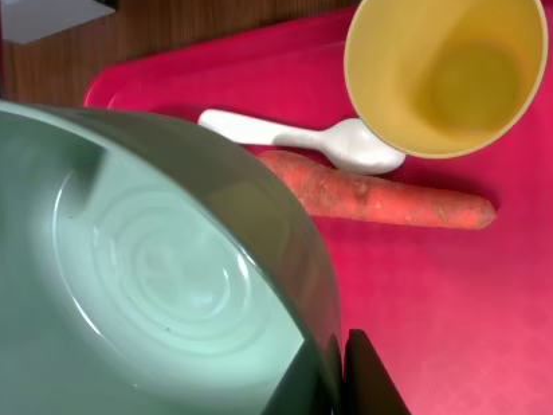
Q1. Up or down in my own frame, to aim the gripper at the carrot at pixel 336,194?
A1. To aim directly at the carrot at pixel 336,194, the end effector must shift, in its own frame, down.

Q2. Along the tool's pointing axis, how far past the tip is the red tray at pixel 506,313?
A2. The red tray at pixel 506,313 lies ahead of the gripper tips, along the gripper axis, by 11.5 cm.

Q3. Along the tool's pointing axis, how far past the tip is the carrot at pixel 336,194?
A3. The carrot at pixel 336,194 lies ahead of the gripper tips, along the gripper axis, by 15.0 cm.

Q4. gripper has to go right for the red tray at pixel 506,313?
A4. yes

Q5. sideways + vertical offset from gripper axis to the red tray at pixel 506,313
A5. Aligning the claw with the red tray at pixel 506,313 in the gripper frame takes 9.1 cm right and 9.0 cm down.

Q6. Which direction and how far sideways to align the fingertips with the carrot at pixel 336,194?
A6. In the left-right direction, the carrot at pixel 336,194 is displaced from the claw by 0.3 cm left.

